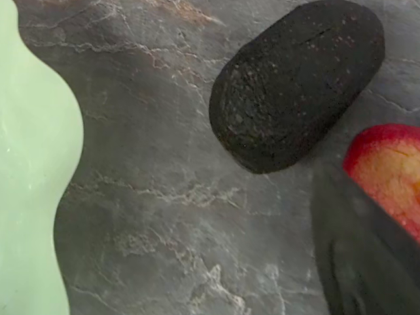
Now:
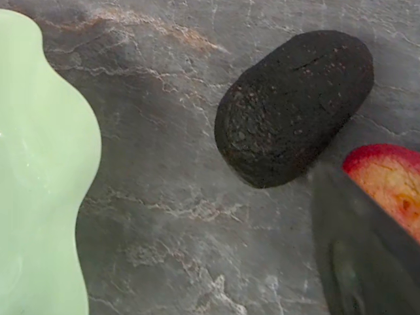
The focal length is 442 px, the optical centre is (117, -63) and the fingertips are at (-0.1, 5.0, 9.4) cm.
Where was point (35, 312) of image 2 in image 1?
[16, 308]
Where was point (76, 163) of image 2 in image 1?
[58, 150]
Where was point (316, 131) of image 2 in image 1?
[321, 112]
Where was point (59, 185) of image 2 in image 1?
[41, 172]
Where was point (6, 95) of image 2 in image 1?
out of view
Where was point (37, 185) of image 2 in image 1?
[18, 172]
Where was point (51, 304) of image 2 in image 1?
[32, 300]
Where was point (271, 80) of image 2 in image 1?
[271, 57]
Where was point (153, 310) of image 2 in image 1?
[144, 303]
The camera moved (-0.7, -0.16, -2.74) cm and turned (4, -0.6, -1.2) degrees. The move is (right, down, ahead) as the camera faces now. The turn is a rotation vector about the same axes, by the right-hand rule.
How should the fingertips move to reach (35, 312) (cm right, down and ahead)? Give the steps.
Same point in image 1: (16, 308)
Lens distortion: small
With the camera's turn undone = (16, 308) rotated by (-4, 0.6, 1.2) degrees = (6, 361)
Disparity in y = 361 − 312 = 49 px
Pixels from centre = 361 − (-63) = 424 px
Depth = (focal length × move down − pixels from centre × move ahead) ÷ disparity = (442 × (-0.16) − 424 × (-2.74)) ÷ 49 = (-70.72 − (-1161.76)) ÷ 49 = 1091.04 ÷ 49 = 22.3 cm
Right of the camera ≈ -4.2 cm
Down from the camera ≈ 17.8 cm
From the fingertips = (right, down, depth) − fingertips = (-4.2, 17.8, 22.3) − (-0.1, 5.0, 9.4) = (-4.1, 12.8, 12.9) cm
Is that point where the fingertips would close? no
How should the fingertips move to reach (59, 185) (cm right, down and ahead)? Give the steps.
Same point in image 1: (41, 172)
Lens distortion: small, but non-square pixels can throw off triangulation
Estimated depth ≈ 23.3 cm
Right of the camera ≈ -3.0 cm
Down from the camera ≈ 12.3 cm
From the fingertips = (right, down, depth) − fingertips = (-3.0, 12.3, 23.3) − (-0.1, 5.0, 9.4) = (-2.9, 7.3, 13.9) cm
Is that point where the fingertips would close? no
